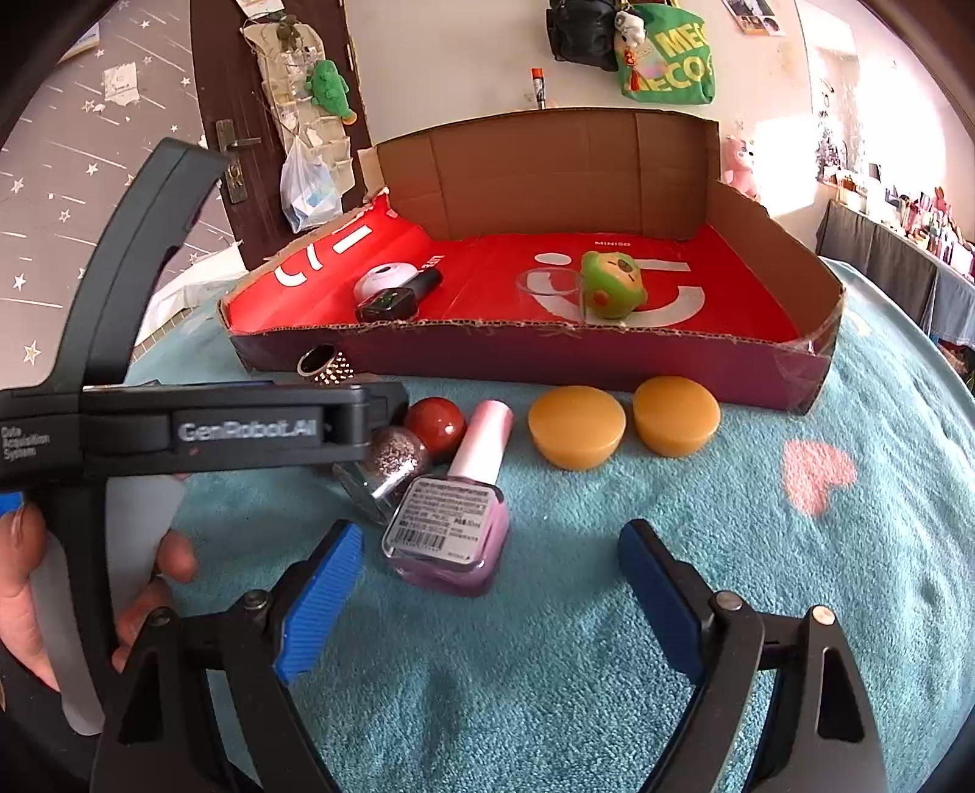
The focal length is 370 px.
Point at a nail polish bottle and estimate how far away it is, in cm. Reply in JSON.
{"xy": [445, 535], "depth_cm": 10.9}
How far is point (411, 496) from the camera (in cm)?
12.1
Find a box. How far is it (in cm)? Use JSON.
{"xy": [587, 169], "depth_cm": 29.7}
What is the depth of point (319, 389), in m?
0.092
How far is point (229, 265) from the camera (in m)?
0.674
